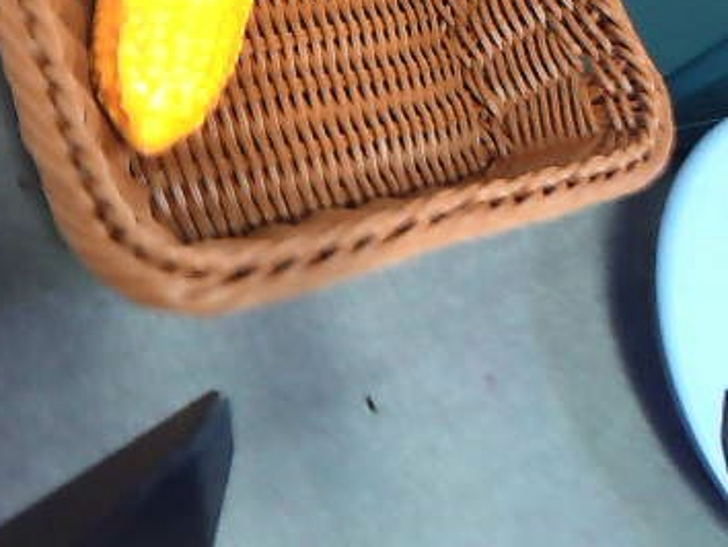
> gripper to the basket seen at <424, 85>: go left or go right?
left
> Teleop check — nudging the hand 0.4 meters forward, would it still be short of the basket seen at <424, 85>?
Nope.
